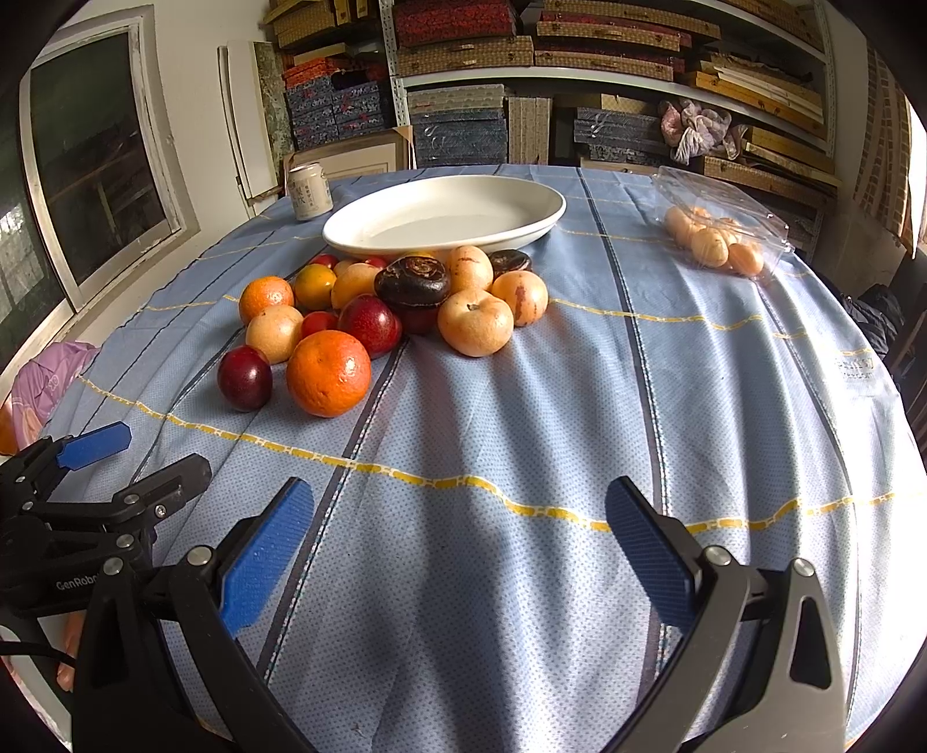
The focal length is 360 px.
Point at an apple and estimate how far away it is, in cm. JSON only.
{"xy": [365, 317], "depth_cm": 20.0}
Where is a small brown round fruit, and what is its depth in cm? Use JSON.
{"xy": [522, 291], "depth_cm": 21.7}
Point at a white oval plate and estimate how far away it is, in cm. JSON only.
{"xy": [493, 212], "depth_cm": 38.9}
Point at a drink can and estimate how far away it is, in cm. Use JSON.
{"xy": [307, 184], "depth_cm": 45.0}
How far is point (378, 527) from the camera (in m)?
0.141
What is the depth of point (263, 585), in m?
0.069
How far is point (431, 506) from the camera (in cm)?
14.6
